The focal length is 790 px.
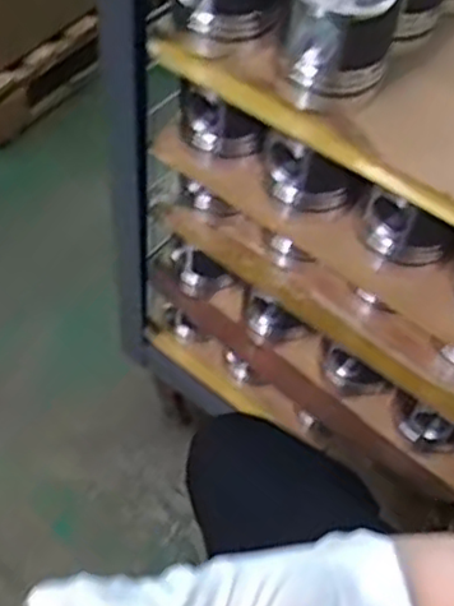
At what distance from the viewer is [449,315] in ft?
2.373

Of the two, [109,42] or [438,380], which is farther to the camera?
[438,380]

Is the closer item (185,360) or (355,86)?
(355,86)

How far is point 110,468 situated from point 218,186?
1.815 feet

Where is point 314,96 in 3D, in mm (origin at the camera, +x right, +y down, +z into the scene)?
(74, -173, 681)

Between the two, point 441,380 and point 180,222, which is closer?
point 441,380

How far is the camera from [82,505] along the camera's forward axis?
1149 mm

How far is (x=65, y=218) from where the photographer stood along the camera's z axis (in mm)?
1579

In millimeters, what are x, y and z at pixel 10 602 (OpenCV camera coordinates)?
(-295, 409, 1043)

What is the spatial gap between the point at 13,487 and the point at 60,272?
52.9 cm

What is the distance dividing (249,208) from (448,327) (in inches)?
8.94

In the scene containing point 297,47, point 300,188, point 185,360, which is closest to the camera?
point 297,47

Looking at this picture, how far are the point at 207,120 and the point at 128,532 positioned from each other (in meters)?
0.635

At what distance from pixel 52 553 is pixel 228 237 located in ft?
1.743

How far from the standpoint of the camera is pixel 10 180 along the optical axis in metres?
1.570

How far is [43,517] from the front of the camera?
1.134 meters

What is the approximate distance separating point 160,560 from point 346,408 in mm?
378

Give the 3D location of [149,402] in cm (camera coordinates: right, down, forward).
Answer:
(-12.1, 15.6, 122.3)

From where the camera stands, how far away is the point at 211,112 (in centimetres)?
76.9

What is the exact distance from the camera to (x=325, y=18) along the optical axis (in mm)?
626

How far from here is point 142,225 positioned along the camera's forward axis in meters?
0.906

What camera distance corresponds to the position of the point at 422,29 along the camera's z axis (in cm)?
73.3

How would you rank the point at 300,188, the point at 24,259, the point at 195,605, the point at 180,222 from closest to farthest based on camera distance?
the point at 195,605
the point at 300,188
the point at 180,222
the point at 24,259
